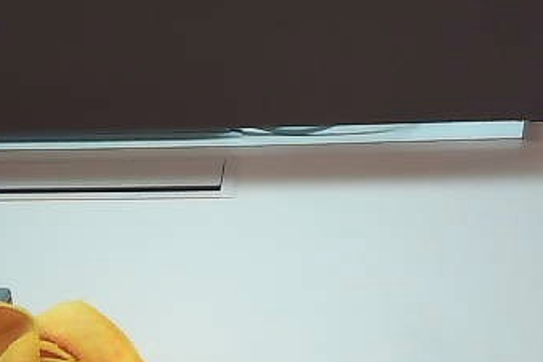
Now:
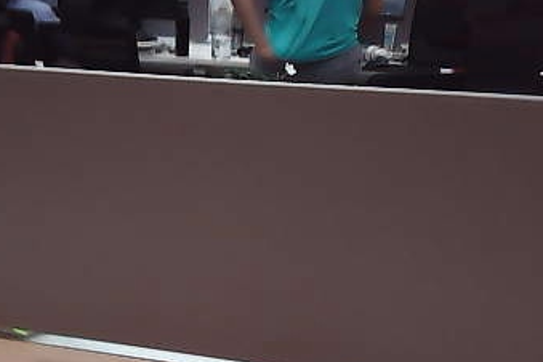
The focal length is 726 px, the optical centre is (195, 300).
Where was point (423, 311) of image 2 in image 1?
[292, 28]
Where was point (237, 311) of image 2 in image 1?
[92, 65]
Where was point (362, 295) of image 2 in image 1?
[225, 19]
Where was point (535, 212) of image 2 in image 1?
out of view
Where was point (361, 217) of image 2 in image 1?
out of view
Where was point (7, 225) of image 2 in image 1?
out of view
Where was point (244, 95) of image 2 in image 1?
out of view
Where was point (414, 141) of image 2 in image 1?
out of view
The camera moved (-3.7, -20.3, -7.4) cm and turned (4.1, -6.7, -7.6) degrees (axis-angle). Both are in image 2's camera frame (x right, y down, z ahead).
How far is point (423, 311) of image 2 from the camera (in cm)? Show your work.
Same point in image 1: (292, 28)
Lens distortion: small
Without the rotation = (292, 28) rotated by (-4.1, 6.7, 7.6) degrees = (409, 100)
Disparity in y = 100 − 311 = -211 px
Pixels from centre = 100 − 300 = -200 px
Depth = (focal length × move down − pixels from centre × move ahead) ÷ disparity = (726 × (-20.3) − (-200) × (-7.4)) ÷ (-211) = (-14737.8 − 1480) ÷ (-211) = -16217.8 ÷ (-211) = 76.9 cm
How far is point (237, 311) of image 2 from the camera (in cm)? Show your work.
Same point in image 1: (92, 65)
Lens distortion: small
Without the rotation = (92, 65) rotated by (-4.1, 6.7, 7.6) degrees = (206, 117)
Disparity in y = 117 − 311 = -194 px
Pixels from centre = 117 − 300 = -183 px
Depth = (focal length × move down − pixels from centre × move ahead) ÷ disparity = (726 × (-20.3) − (-183) × (-7.4)) ÷ (-194) = (-14737.8 − 1354.2) ÷ (-194) = -16092 ÷ (-194) = 82.9 cm
